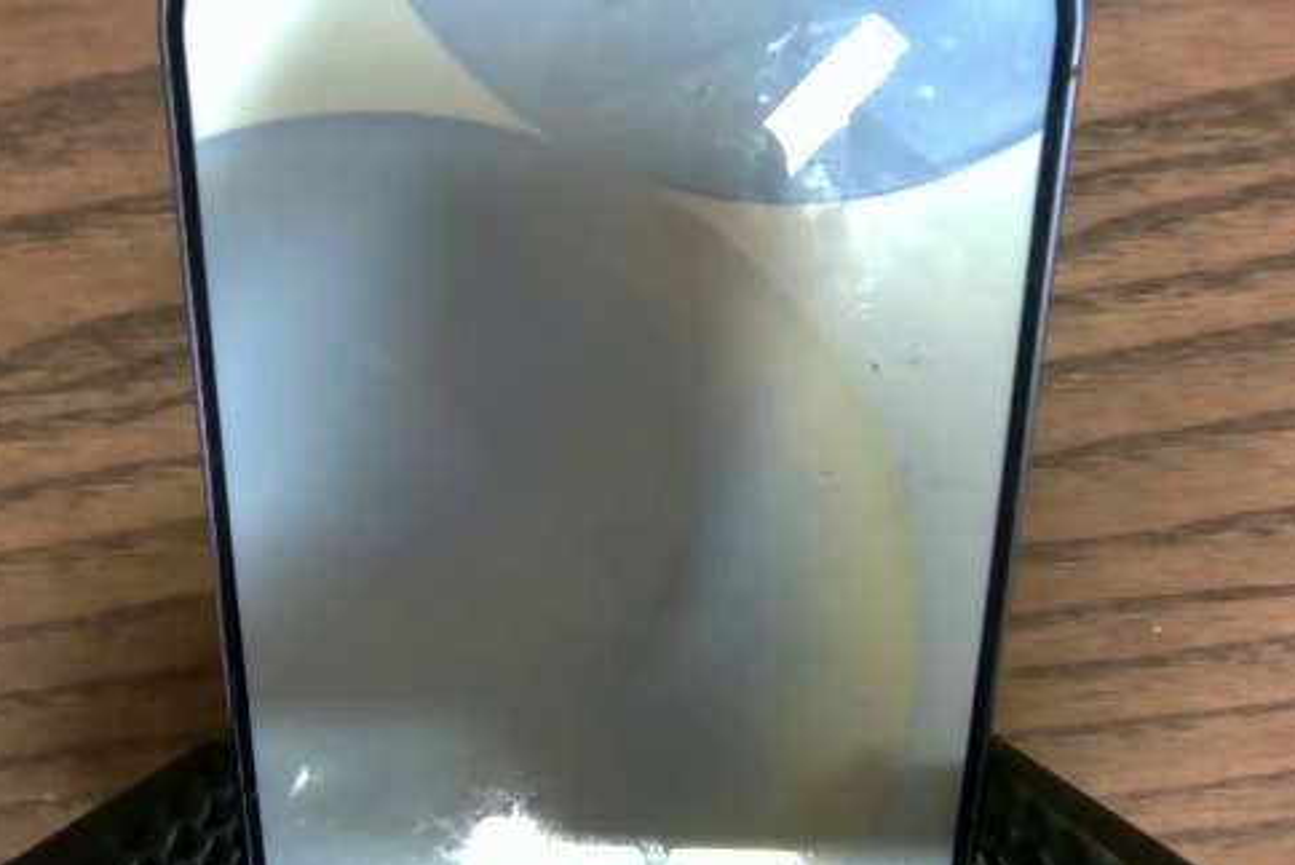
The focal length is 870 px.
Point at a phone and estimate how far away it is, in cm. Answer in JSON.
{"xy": [622, 242], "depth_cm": 7.9}
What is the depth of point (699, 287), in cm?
8.0
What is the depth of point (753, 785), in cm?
9.2
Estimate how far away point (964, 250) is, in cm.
8.0
